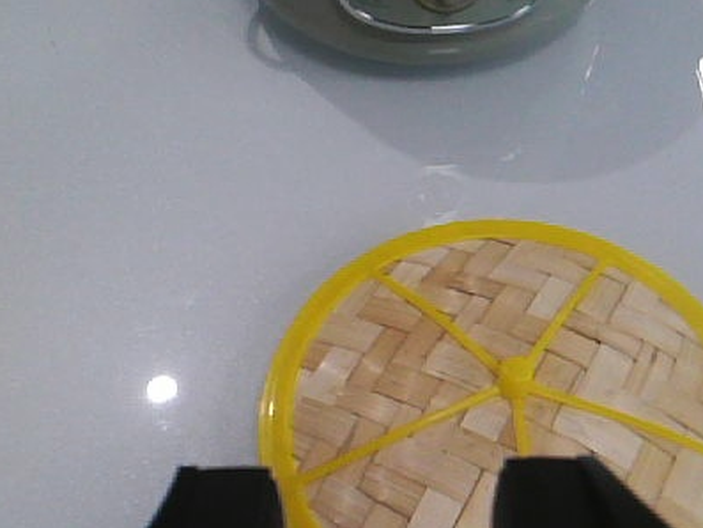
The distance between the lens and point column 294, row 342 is 0.407 m.
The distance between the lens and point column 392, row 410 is 0.370 m.
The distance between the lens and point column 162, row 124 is 0.530 m.
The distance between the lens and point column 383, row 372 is 0.383 m.
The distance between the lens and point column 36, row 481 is 0.389 m.
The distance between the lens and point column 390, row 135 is 0.520 m.
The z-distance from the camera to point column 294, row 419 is 0.381 m.
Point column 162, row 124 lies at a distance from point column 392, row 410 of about 0.252 m.
